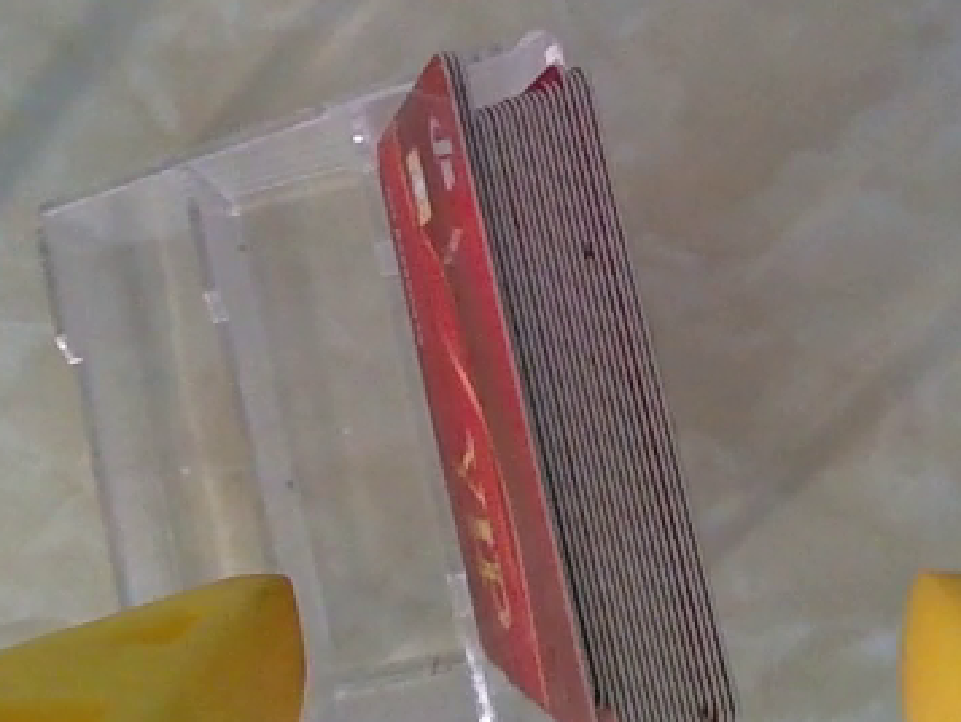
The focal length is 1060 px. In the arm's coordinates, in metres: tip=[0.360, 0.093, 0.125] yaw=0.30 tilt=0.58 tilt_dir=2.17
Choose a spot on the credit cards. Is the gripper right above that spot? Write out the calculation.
Credit cards: pixel (539, 408)
Going straight down, the gripper lands at: (656, 549)
Gap right in the picture ≈ -0.014 m
Gap up in the picture ≈ 0.017 m
Picture right, in the arm's axes = (cos(yaw), sin(yaw)) = (cos(0.30), sin(0.30)) = (0.955, 0.296)
Picture up, in the arm's axes = (-sin(yaw), cos(yaw)) = (-0.296, 0.955)
Move = gap right × picture right + gap up × picture up = -0.014 × (0.955, 0.296) + 0.017 × (-0.296, 0.955) = (-0.018, 0.012) m
Target = tip + move = (0.360, 0.093) + (-0.018, 0.012) = (0.342, 0.105) m
Length of the move = √((-0.018)² + 0.012²) = 0.022 m
Lined up (within 0.02 m)? 0.022 ≥ 0.02, so no
